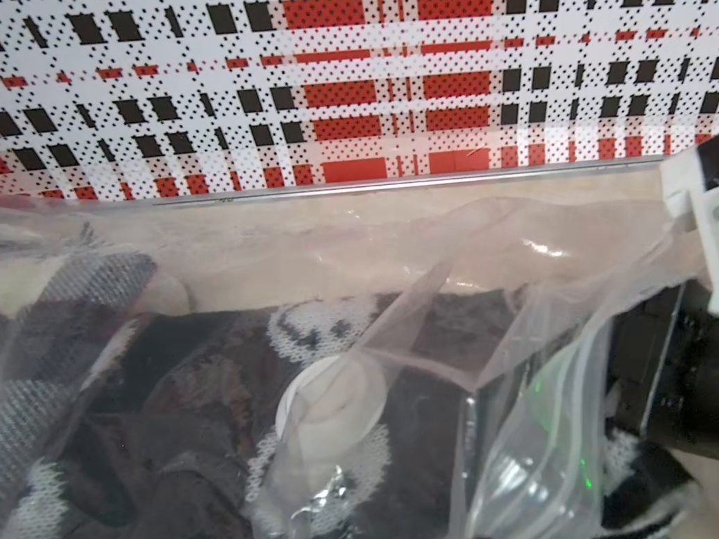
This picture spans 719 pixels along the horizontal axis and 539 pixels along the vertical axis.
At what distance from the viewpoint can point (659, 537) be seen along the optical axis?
0.173m

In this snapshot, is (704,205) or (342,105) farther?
(342,105)

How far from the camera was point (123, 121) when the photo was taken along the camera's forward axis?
51.9cm

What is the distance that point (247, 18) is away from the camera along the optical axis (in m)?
0.449

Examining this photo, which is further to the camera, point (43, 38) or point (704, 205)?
point (43, 38)

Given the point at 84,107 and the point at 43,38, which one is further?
the point at 84,107

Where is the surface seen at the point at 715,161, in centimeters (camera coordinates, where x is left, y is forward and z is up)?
(-16.5, 19.0, 4.8)

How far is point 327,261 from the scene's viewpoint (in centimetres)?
40.6

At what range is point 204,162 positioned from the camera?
54.3cm

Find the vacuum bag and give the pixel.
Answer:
(509, 251)

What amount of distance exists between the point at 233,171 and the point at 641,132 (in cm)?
45.1

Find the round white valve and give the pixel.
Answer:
[332,404]

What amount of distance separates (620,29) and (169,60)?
419 mm

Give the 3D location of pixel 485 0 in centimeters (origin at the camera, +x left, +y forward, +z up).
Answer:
(-11.6, 41.9, 22.6)

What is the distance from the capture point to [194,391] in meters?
0.266

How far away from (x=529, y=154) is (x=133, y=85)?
1.286 feet

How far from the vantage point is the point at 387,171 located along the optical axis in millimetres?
532

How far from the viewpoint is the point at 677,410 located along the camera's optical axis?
160 millimetres

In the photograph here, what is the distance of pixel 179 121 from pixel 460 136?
0.280 m
